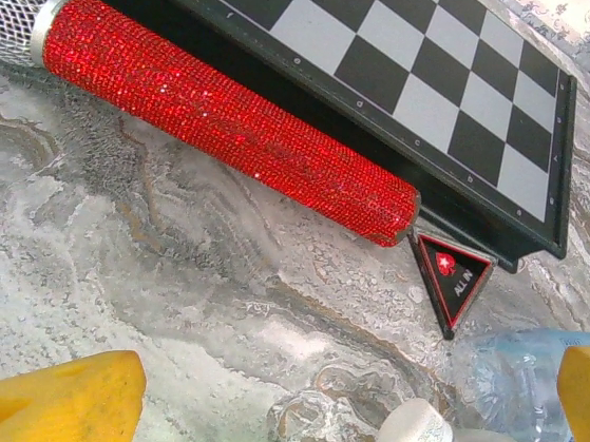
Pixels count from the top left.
Question: If this photo were mirrored horizontally, on which side of the red glitter stick at column 233, row 137 would the gripper appear, right or left?
Options: left | right
Answer: left

Question: Sweeping upward from the bottom border of the picture, would the small black-and-red triangle at column 453, row 273 be reached after the red glitter stick at column 233, row 137?
Options: no | yes
Answer: no

Question: Suppose the picture is shown in a mirror. Does the chessboard at column 422, row 80 then appear on the left?
Options: no | yes
Answer: yes

Question: Picture this frame reflected across its vertical center line. On which side of the red glitter stick at column 233, row 137, left or right, does the small black-and-red triangle at column 453, row 273 land?
Options: left | right
Answer: left

Question: If the arm jogs its gripper a bit to the left in the camera image, does that move it away from or toward the small black-and-red triangle at column 453, row 273?
Options: away from | toward
Answer: away from

Question: After flipping this image so left swaps with right, is the white-capped bottle at column 414, row 434 on the left or right?
Options: left | right
Answer: left

